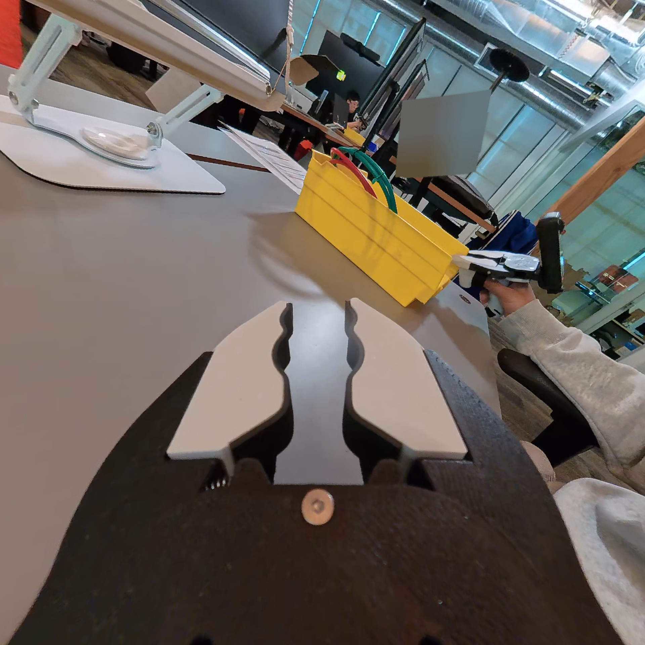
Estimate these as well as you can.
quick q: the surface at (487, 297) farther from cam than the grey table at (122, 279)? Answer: Yes.
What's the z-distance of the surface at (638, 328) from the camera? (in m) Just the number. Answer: 3.62
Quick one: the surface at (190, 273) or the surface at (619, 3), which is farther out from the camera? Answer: surface at (619, 3)
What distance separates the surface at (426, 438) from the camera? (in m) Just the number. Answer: 0.07
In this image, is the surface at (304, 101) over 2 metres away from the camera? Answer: Yes.
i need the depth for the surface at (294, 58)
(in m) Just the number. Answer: 2.08
